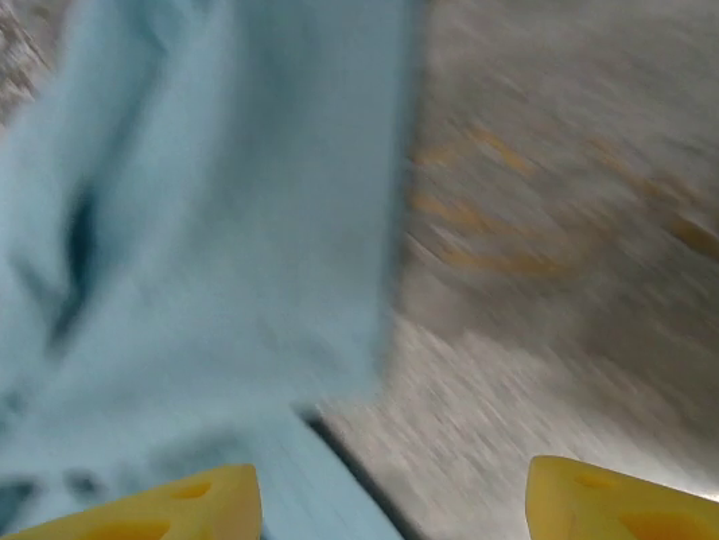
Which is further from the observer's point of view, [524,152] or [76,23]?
[76,23]

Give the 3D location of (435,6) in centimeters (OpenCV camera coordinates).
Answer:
(1.4, -5.0, 9.9)

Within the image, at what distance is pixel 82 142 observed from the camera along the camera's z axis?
0.17 metres

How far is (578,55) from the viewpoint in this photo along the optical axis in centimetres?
8.7

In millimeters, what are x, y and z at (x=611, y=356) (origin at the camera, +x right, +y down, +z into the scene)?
(47, 16, 95)

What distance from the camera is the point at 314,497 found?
154 millimetres

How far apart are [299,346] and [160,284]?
0.169ft

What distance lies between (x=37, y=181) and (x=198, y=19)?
0.09 m

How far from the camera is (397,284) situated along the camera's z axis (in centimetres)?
11.9

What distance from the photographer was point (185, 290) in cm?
15.9

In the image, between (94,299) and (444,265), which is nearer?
(444,265)

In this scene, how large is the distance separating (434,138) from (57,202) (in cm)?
13.4

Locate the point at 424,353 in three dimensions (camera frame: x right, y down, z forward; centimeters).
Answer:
(1.5, 1.9, 11.9)

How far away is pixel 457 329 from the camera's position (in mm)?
113

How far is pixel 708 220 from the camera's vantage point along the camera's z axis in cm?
8.2

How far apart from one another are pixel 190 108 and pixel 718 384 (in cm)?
13.6

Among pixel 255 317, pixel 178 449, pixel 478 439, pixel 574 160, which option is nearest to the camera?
pixel 574 160

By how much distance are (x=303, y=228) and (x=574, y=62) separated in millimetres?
71

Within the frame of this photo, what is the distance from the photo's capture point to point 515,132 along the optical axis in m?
0.10

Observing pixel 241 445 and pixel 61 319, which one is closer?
pixel 241 445

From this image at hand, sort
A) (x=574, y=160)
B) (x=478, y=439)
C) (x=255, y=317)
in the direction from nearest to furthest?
(x=574, y=160) < (x=478, y=439) < (x=255, y=317)

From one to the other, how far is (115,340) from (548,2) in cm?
16.1

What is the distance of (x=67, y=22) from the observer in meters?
0.17
